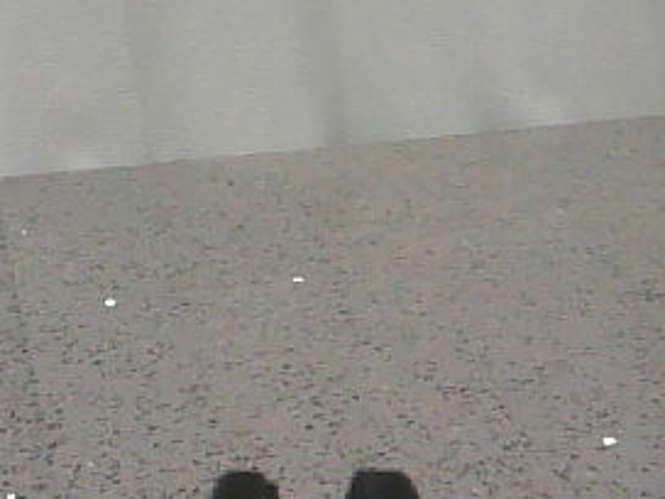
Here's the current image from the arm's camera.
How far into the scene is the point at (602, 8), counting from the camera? I'd say 626 millimetres.
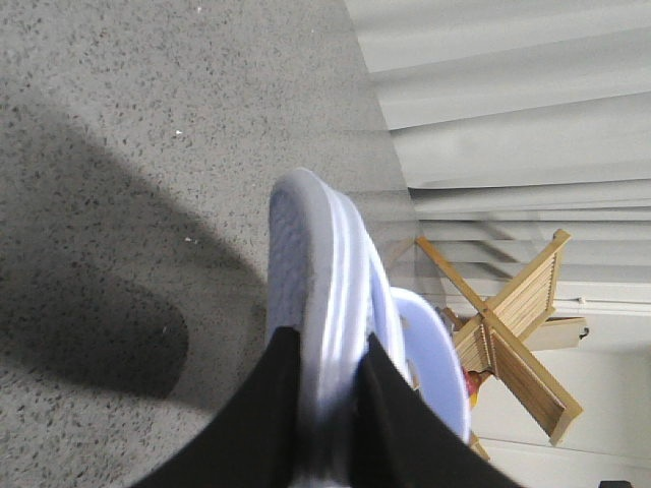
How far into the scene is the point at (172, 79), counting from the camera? I'd say 283 millimetres.
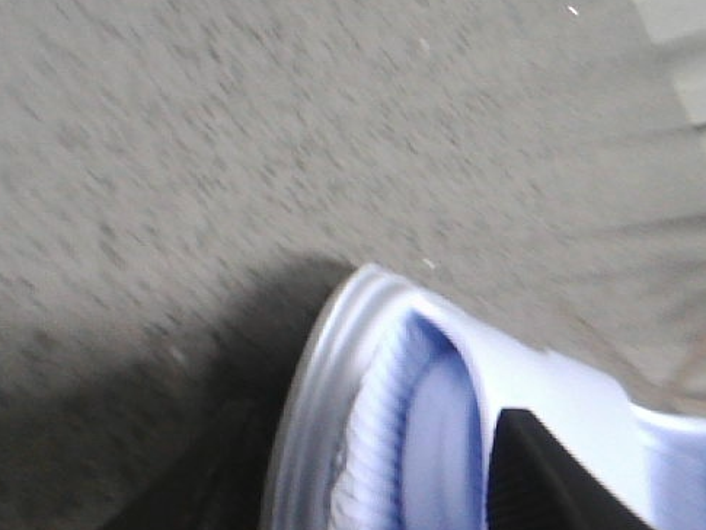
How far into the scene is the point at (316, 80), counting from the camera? I'd say 206 millimetres.
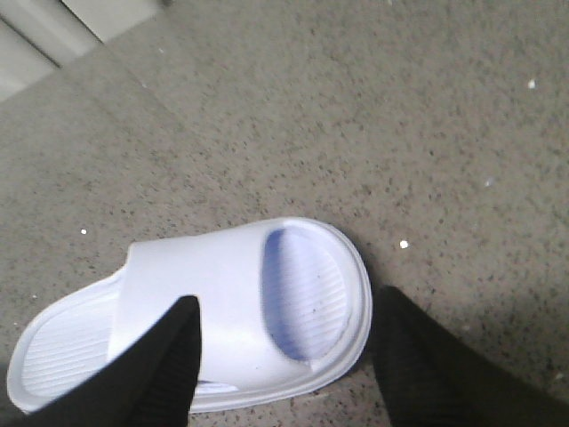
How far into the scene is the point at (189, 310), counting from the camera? I'd say 102 millimetres.
